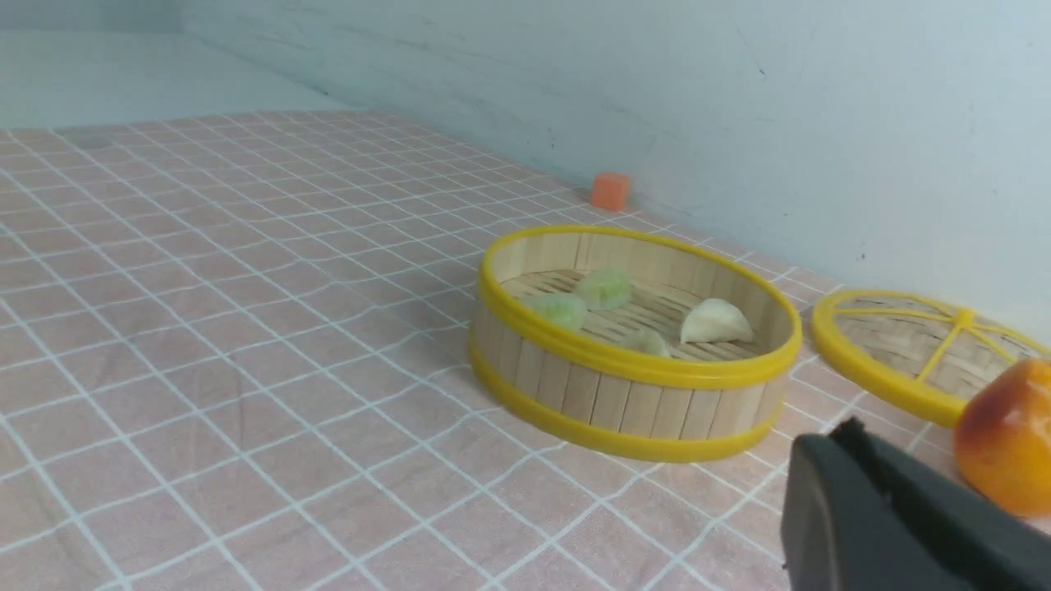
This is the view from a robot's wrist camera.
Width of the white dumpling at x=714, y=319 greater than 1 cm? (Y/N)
Y.

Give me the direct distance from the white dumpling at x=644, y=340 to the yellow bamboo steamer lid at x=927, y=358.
26.2 cm.

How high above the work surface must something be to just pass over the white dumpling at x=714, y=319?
5.6 cm.

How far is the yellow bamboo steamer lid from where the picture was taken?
59.3 cm.

